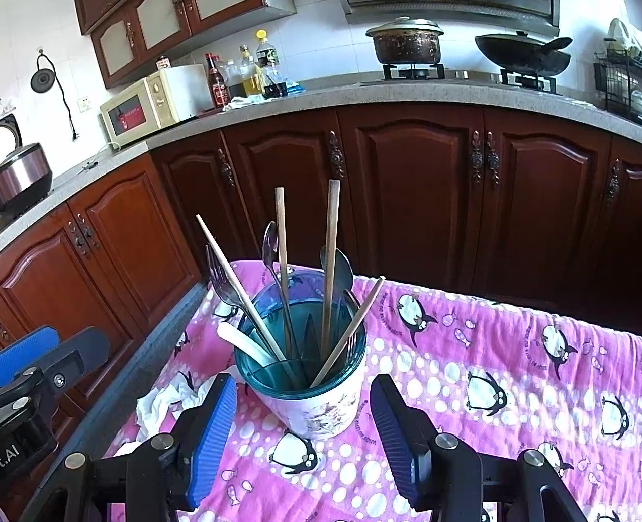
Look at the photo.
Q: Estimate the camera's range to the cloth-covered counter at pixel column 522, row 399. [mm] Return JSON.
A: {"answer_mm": 278}
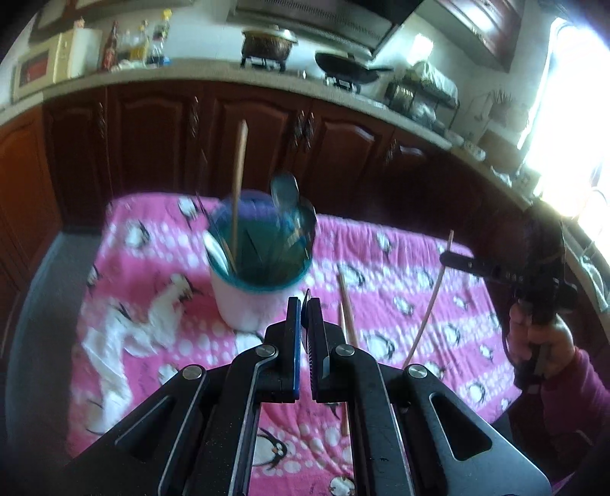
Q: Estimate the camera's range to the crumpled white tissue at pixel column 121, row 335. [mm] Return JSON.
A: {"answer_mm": 202}
